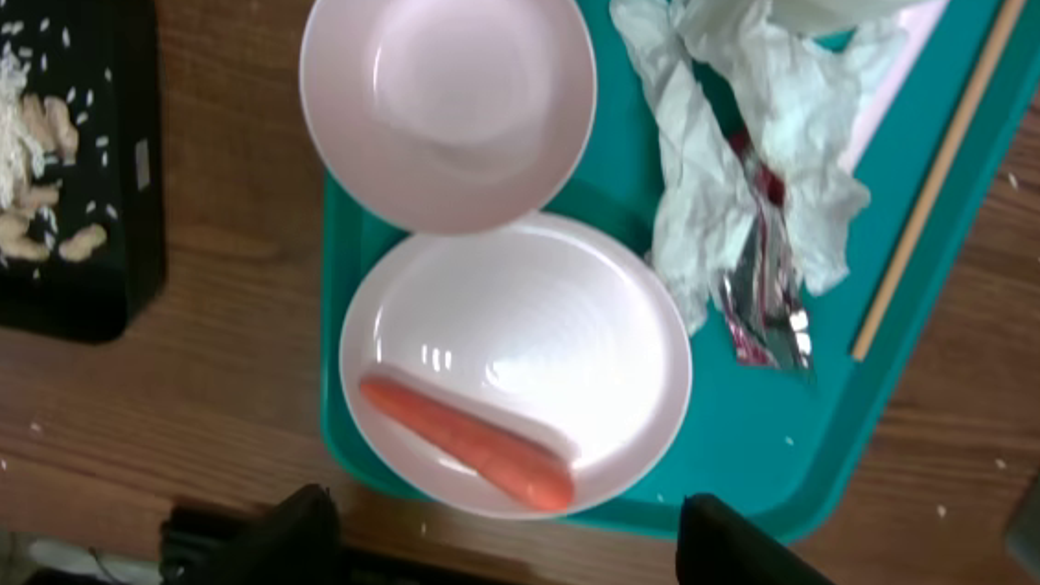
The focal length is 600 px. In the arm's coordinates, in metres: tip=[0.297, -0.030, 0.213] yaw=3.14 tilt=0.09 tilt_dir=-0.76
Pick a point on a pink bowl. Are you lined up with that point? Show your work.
Pink bowl: at (448, 80)
Where the gripper would land: (537, 210)
Error right in the picture ~ -0.042 m
Error up in the picture ~ 0.058 m
Picture right, in the arm's axes = (cos(yaw), sin(yaw)) = (cos(3.14), sin(3.14)) = (-1.000, 0.002)
Picture up, in the arm's axes = (-sin(yaw), cos(yaw)) = (-0.002, -1.000)
Move = error right * picture right + error up * picture up = -0.042 * (-1.000, 0.002) + 0.058 * (-0.002, -1.000) = (0.042, -0.058) m
Target = tip + move = (0.297, -0.030) + (0.042, -0.058) = (0.339, -0.088) m
Length of the move = sqrt(0.042**2 + (-0.058)**2) = 0.072 m
Lined up (within 0.02 m)? 0.072 >= 0.02, so no
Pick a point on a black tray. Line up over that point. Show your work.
Black tray: at (76, 302)
Where the gripper would land: (537, 210)
Error right in the picture ~ -0.255 m
Error up in the picture ~ -0.059 m
Picture right, in the arm's axes = (cos(yaw), sin(yaw)) = (cos(3.14), sin(3.14)) = (-1.000, 0.002)
Picture up, in the arm's axes = (-sin(yaw), cos(yaw)) = (-0.002, -1.000)
Move = error right * picture right + error up * picture up = -0.255 * (-1.000, 0.002) + (-0.059) * (-0.002, -1.000) = (0.255, 0.058) m
Target = tip + move = (0.297, -0.030) + (0.255, 0.058) = (0.552, 0.028) m
Length of the move = sqrt(0.255**2 + 0.058**2) = 0.262 m
Lined up before moving (within 0.02 m)? 0.262 >= 0.02, so no
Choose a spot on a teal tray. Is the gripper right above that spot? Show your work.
Teal tray: at (779, 479)
Where the gripper would land: (537, 210)
Error right in the picture ~ 0.148 m
Error up in the picture ~ -0.164 m
Picture right, in the arm's axes = (cos(yaw), sin(yaw)) = (cos(3.14), sin(3.14)) = (-1.000, 0.002)
Picture up, in the arm's axes = (-sin(yaw), cos(yaw)) = (-0.002, -1.000)
Move = error right * picture right + error up * picture up = 0.148 * (-1.000, 0.002) + (-0.164) * (-0.002, -1.000) = (-0.148, 0.164) m
Target = tip + move = (0.297, -0.030) + (-0.148, 0.164) = (0.149, 0.134) m
Length of the move = sqrt((-0.148)**2 + 0.164**2) = 0.221 m
Lined up (within 0.02 m)? 0.221 >= 0.02, so no
